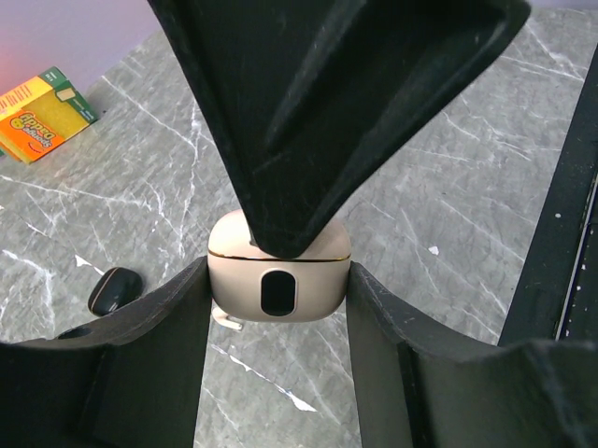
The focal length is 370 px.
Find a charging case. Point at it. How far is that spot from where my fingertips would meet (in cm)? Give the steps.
Where the fingertips would meet: at (283, 269), depth ≈ 14.9 cm
Charging case: at (258, 287), depth ≈ 13.0 cm
Ahead = object depth - fingertip depth = 13.0 - 14.9 = -1.9 cm
Right of the fingertips ≈ -0.8 cm
Down from the fingertips ≈ 0.4 cm
Total distance = √(ahead² + right² + down²) = √((-1.9)² + (-0.8)² + 0.4²) = 2.1 cm
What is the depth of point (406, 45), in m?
0.07
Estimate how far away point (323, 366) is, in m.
0.30
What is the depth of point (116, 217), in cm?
44.5
